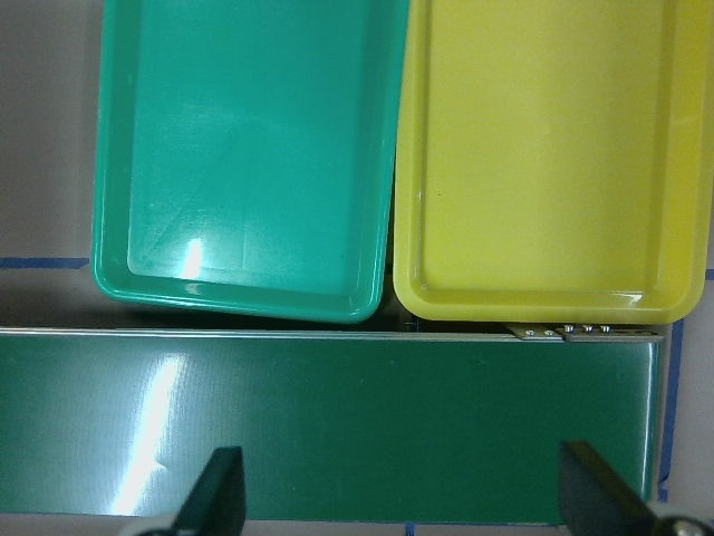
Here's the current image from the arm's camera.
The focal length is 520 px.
What distance separates the spot at pixel 609,395 from the camera?
=> 40.8 cm
What's the distance to the spot at pixel 528,44 from the camera position?
=> 44.8 cm
What's the distance from my viewpoint to the spot at pixel 169,214?
=> 46.2 cm
Estimate depth: the spot at pixel 379,338.
=> 40.8 cm
So is the spot at pixel 291,248 further from the camera than 90 cm, would you say? Return a boolean.
=> false
How far away does the spot at pixel 519,160 sit from the point where this was shot?
=> 45.8 cm
What is the depth value of the spot at pixel 339,230?
=> 46.3 cm
